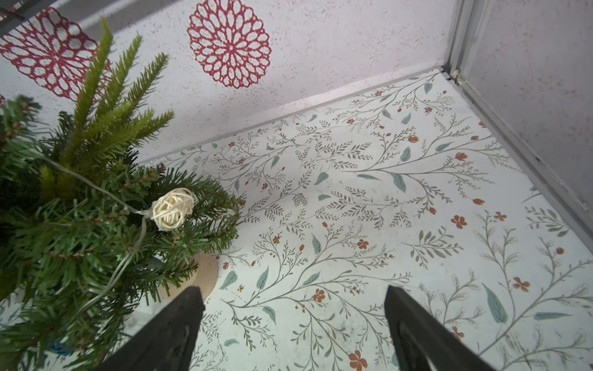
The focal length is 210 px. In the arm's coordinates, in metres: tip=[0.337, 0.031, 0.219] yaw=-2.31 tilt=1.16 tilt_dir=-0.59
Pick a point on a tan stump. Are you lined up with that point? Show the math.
Tan stump: at (204, 277)
Going straight down, the gripper lands at: (353, 336)
Gap right in the image ≈ -0.212 m
Gap up in the image ≈ 0.072 m
Image right, in the arm's axes = (cos(yaw), sin(yaw)) = (cos(-2.31), sin(-2.31)) = (-0.674, -0.739)
Image up, in the arm's axes = (-sin(yaw), cos(yaw)) = (0.739, -0.674)
Move = gap right × image right + gap up × image up = -0.212 × (-0.674, -0.739) + 0.072 × (0.739, -0.674) = (0.196, 0.108) m
New position = tip + move = (0.337, 0.031) + (0.196, 0.108) = (0.533, 0.139) m
Length of the move = √(0.196² + 0.108²) = 0.224 m
Lined up (within 0.02 m)? 0.224 ≥ 0.02, so no
